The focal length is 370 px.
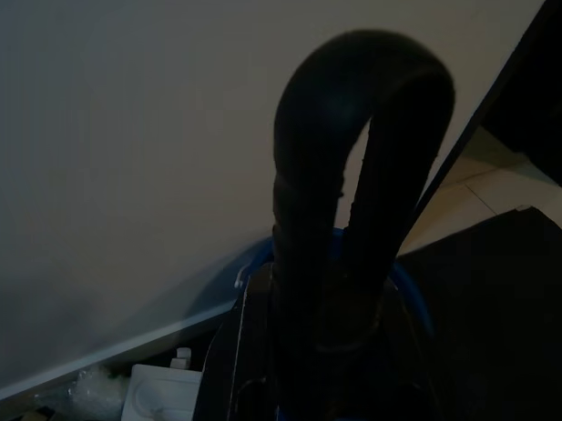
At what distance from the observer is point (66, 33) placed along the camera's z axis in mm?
261

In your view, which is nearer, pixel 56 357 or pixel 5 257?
pixel 5 257

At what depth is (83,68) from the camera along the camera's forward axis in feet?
0.927

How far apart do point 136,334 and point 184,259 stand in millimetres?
197

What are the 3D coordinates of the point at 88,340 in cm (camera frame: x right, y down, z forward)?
(-29.1, 19.7, 55.9)

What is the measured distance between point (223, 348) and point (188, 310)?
59.9 centimetres

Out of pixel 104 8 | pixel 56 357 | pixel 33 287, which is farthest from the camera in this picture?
pixel 56 357

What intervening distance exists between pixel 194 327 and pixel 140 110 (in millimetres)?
461

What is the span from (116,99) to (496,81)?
526mm

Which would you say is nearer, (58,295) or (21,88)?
(21,88)

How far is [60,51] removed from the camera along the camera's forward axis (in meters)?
0.267

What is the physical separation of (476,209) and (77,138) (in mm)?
944

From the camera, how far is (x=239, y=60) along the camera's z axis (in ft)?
1.096

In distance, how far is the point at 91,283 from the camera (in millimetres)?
462

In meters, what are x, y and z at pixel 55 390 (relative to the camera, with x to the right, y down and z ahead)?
(-0.355, 0.284, 0.582)

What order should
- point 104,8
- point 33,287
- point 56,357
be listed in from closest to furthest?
point 104,8 < point 33,287 < point 56,357

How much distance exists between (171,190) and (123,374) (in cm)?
41.3

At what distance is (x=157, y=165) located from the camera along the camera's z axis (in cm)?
37.8

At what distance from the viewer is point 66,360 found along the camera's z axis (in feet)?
1.874

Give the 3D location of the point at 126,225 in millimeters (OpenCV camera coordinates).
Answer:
(-175, 17, 418)

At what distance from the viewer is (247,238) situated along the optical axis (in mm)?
546

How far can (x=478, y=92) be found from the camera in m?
0.550

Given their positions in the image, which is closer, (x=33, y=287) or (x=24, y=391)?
(x=33, y=287)
